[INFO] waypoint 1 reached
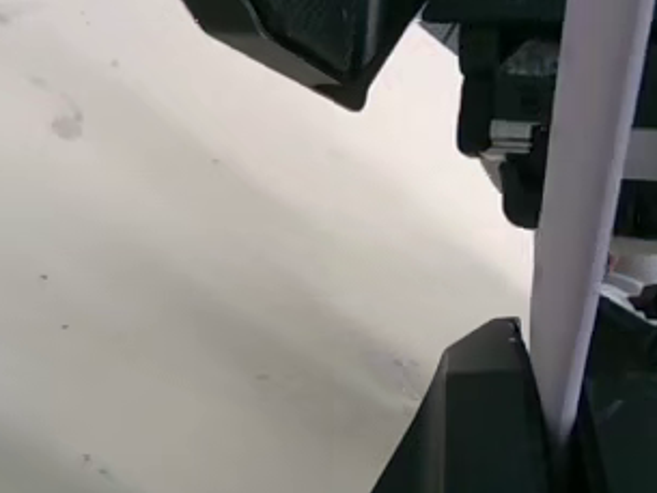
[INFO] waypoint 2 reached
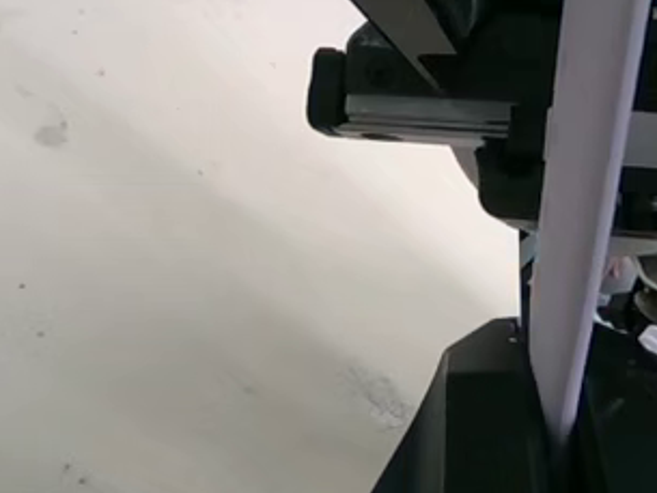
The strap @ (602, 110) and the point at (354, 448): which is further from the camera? the point at (354, 448)
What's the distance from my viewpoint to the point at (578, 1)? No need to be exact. around 59 mm
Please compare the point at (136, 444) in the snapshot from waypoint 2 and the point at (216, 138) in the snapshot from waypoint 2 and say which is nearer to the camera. the point at (136, 444) in the snapshot from waypoint 2
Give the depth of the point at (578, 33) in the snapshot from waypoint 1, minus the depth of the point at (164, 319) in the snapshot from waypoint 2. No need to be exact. -170 mm
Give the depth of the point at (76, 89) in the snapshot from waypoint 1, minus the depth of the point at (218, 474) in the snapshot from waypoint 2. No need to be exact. 66 mm
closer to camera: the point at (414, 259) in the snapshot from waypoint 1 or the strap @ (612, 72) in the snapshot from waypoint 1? the strap @ (612, 72) in the snapshot from waypoint 1
